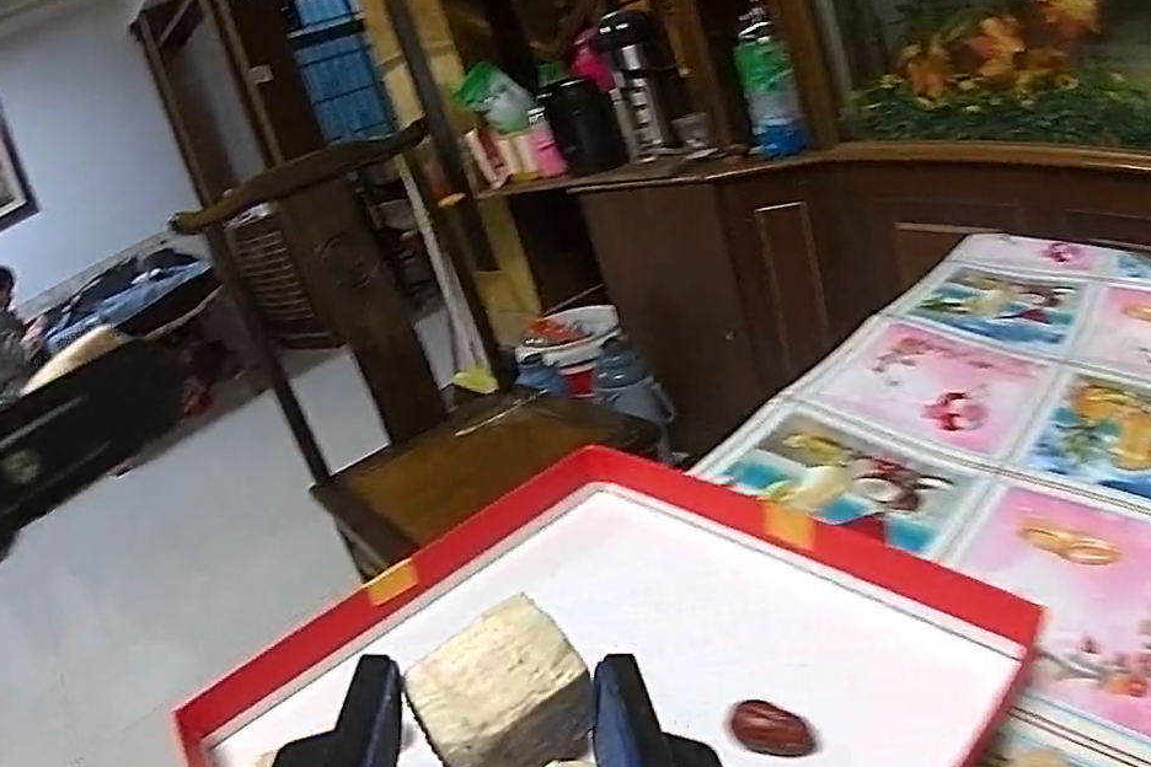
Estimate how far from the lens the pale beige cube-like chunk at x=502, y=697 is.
Estimated at 11.1 centimeters.

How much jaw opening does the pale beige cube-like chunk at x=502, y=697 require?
I'd put it at 2.6 centimeters.

